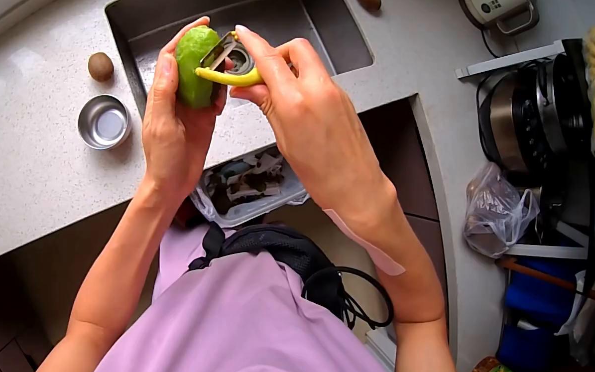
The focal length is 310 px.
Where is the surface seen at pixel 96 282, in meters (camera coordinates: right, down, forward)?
(-0.211, 0.105, 0.264)

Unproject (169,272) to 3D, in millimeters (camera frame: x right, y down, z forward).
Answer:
(-210, 145, 465)

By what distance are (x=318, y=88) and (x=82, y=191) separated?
55.3 cm

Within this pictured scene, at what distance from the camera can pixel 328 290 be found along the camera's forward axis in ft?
1.458

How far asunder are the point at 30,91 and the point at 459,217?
1118 millimetres

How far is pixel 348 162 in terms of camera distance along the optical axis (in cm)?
20.3

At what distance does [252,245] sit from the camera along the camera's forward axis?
1.558ft

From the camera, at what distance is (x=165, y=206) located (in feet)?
0.839

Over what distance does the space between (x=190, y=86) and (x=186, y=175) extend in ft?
0.267

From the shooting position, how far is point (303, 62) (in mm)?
199

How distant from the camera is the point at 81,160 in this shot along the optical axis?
1.660 feet

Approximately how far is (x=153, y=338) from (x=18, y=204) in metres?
0.538

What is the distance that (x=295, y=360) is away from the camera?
0.261 metres

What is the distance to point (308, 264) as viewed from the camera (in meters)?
0.450

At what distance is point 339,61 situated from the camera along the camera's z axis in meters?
0.864

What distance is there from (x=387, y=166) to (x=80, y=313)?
92.7 centimetres

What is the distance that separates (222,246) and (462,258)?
689 millimetres

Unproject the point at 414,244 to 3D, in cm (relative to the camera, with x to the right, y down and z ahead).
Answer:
(10.9, 5.1, 26.4)
